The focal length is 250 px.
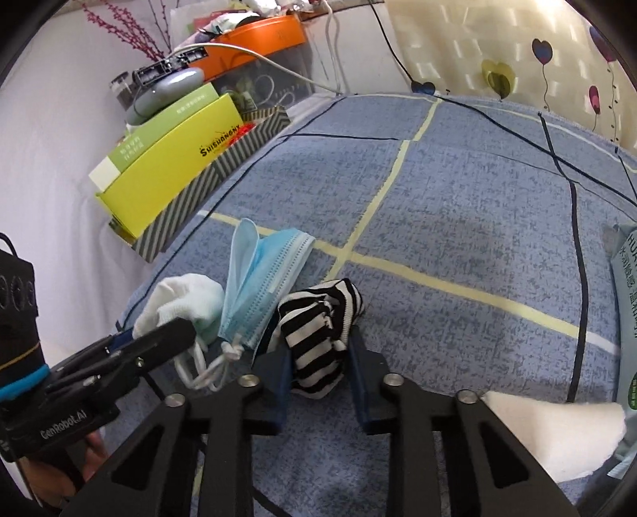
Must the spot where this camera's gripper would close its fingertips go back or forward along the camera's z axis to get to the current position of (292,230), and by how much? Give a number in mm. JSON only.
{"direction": "forward", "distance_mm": 31}

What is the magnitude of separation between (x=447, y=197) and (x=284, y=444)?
195 mm

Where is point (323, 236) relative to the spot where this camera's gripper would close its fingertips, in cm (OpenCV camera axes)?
(0.3, -6.0, 4.4)

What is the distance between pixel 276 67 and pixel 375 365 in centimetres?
52.9

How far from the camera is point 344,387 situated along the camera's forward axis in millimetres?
112

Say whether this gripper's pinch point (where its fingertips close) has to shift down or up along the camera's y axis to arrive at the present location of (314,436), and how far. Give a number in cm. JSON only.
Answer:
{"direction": "down", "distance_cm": 4.5}

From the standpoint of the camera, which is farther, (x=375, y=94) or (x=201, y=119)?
(x=375, y=94)

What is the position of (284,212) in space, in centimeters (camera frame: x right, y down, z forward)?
(-2.8, -5.0, 20.4)

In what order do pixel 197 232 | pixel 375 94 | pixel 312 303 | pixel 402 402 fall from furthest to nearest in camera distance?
pixel 375 94
pixel 197 232
pixel 312 303
pixel 402 402

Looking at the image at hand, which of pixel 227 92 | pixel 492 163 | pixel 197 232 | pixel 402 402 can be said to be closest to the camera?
pixel 402 402

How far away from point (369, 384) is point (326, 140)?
268 mm

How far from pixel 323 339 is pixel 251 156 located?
0.323m

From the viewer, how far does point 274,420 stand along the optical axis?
63 millimetres

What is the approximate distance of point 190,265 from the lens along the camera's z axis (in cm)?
20.1

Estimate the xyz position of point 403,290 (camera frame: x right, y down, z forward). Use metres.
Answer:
(0.048, 0.011, 0.133)

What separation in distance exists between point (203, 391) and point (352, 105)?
40.4cm

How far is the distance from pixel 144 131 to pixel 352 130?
0.287 metres

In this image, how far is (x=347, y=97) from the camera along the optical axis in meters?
0.345

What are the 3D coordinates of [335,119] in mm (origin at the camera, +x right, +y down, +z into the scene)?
(25, -213, 296)

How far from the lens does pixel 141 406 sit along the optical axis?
0.133m

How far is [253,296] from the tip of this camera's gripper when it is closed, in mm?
43

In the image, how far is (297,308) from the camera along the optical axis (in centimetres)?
11.2

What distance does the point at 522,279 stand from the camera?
0.109 meters

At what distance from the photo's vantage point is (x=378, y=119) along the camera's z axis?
26.7 centimetres

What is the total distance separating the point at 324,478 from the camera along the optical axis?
0.086 meters

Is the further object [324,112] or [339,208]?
[324,112]

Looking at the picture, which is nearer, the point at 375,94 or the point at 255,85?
the point at 375,94
